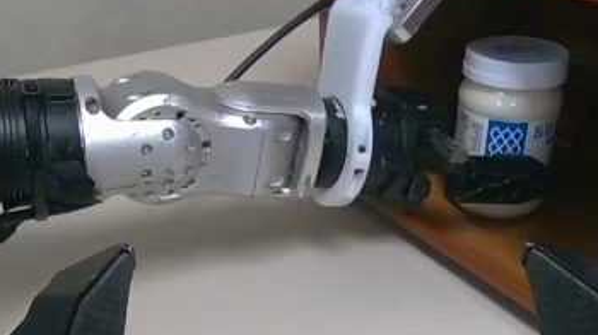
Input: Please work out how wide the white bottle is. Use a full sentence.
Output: In reality, the white bottle is 5.3 cm wide.
